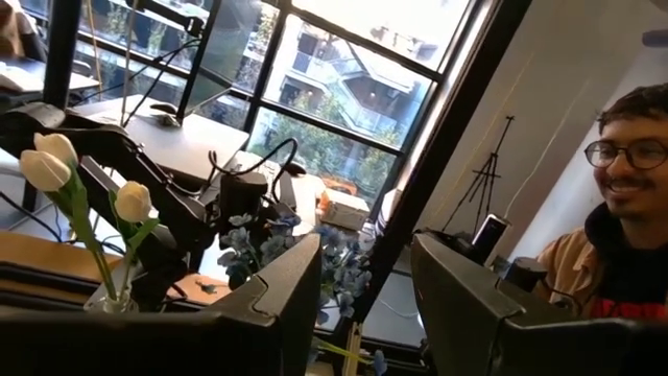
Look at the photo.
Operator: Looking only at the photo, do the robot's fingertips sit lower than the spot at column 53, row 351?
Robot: No
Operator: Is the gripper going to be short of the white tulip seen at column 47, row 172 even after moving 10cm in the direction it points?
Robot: Yes
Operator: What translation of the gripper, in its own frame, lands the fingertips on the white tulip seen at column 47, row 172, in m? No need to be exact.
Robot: Left 0.31m; down 0.05m; forward 0.24m
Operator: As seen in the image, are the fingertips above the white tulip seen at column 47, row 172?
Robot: No
